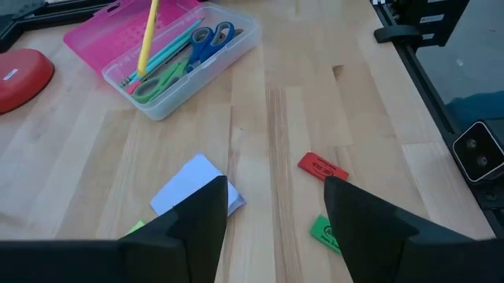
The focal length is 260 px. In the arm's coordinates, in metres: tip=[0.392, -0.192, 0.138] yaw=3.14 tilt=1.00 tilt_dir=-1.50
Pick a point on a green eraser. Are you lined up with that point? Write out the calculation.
Green eraser: at (320, 231)
Going straight down, the gripper lands at: (285, 261)
Error right in the image ≈ 0.034 m
Error up in the image ≈ 0.023 m
Image right, in the arm's axes = (cos(yaw), sin(yaw)) = (cos(3.14), sin(3.14)) = (-1.000, 0.002)
Image up, in the arm's axes = (-sin(yaw), cos(yaw)) = (-0.002, -1.000)
Move = error right × image right + error up × image up = 0.034 × (-1.000, 0.002) + 0.023 × (-0.002, -1.000) = (-0.034, -0.023) m
Target = tip + move = (0.392, -0.192) + (-0.034, -0.023) = (0.358, -0.215) m
Distance to move = √((-0.034)² + (-0.023)²) = 0.041 m
Lined up (within 0.02 m)? 0.041 ≥ 0.02, so no
